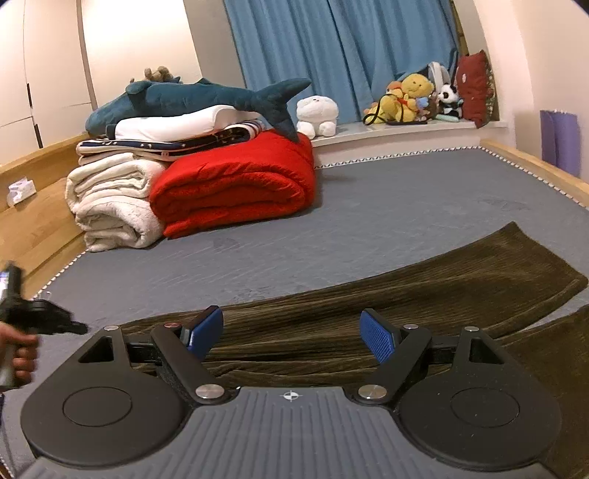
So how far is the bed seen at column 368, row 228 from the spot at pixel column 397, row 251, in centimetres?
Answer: The distance is about 13.9 centimetres.
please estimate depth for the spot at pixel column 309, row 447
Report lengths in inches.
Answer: It's roughly 1.6 inches from the lens.
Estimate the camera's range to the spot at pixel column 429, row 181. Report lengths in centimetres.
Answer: The spot at pixel column 429, row 181 sits about 89.9 centimetres away.
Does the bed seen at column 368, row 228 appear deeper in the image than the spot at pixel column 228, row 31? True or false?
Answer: False.
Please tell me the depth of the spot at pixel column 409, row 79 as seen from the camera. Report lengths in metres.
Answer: Roughly 1.243 metres from the viewpoint.
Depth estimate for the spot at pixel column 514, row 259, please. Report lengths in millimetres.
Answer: About 392 millimetres.
